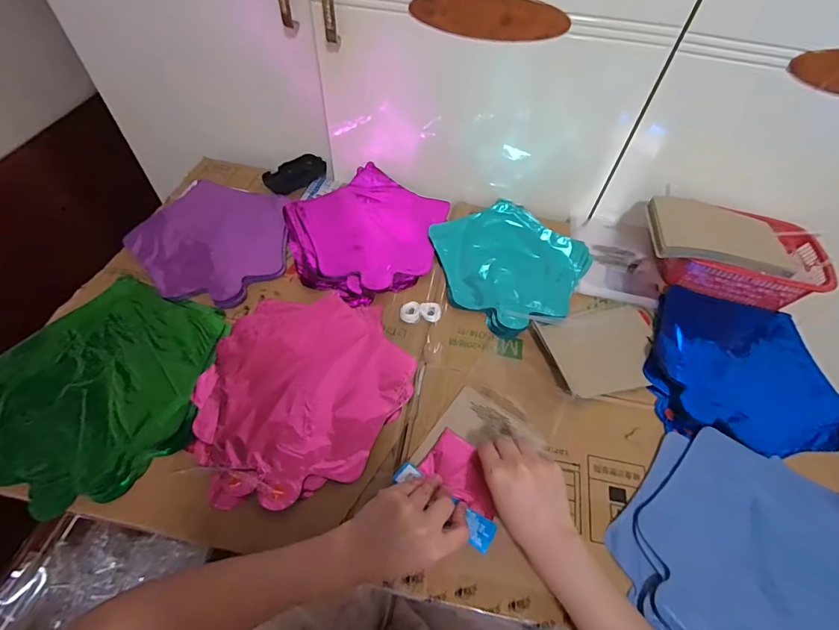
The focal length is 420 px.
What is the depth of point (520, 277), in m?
0.617
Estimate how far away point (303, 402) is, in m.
0.488
